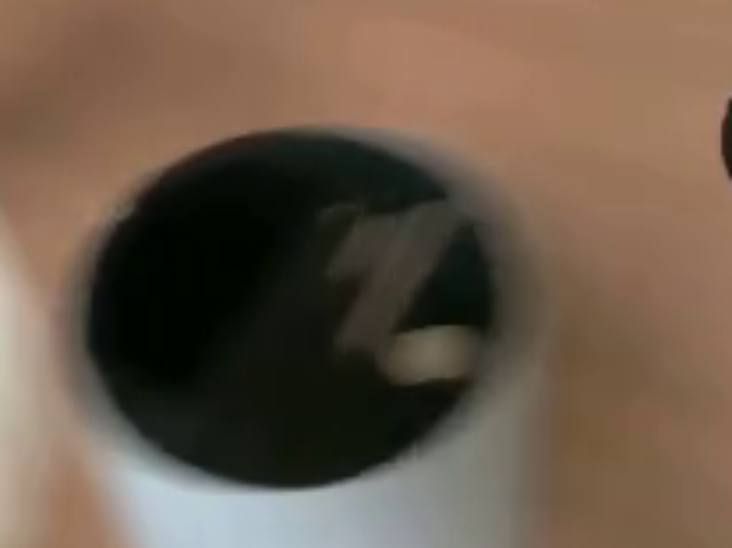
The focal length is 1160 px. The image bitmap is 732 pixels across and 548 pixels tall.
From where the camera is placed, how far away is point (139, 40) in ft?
2.408

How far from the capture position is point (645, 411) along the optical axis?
52.5cm

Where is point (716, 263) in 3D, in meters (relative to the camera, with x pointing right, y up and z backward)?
(0.163, 0.007, -0.576)

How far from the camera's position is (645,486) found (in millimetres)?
503

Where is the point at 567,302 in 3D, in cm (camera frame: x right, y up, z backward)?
(9.3, -1.2, -56.7)

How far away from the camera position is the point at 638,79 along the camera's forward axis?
667 mm

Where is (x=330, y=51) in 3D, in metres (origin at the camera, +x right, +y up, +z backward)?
(-0.022, 0.138, -0.709)

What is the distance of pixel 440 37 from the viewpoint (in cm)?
70.7

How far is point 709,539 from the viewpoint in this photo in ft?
1.596

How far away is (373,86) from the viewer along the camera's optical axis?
0.682m

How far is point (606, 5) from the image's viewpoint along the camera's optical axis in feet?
2.335

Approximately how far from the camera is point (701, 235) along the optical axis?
58.8cm
